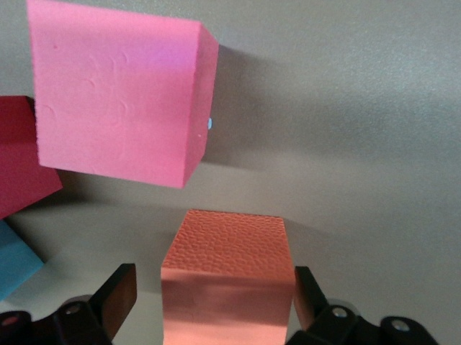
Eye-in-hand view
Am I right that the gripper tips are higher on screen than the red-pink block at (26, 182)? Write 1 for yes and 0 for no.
0.
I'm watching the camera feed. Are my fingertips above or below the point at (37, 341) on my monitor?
Above.
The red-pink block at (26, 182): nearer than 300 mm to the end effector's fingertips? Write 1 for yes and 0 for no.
1
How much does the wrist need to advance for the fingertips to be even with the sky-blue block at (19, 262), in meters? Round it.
0.02 m.
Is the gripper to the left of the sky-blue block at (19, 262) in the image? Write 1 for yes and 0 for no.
0
